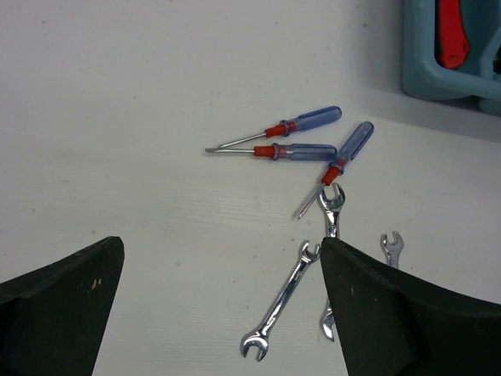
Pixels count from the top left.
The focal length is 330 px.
how far is the hand from the thin screwdriver at column 318, row 118 at the finger tips
A rough figure will do. Answer: Distance is 30 cm.
Please tell me the depth of the small silver wrench at column 258, row 338 as seen from the camera. A rough figure will do. Answer: About 36 cm from the camera.
Must the end effector translate rightward to align with the small silver wrench at column 258, row 338? Answer: Yes.
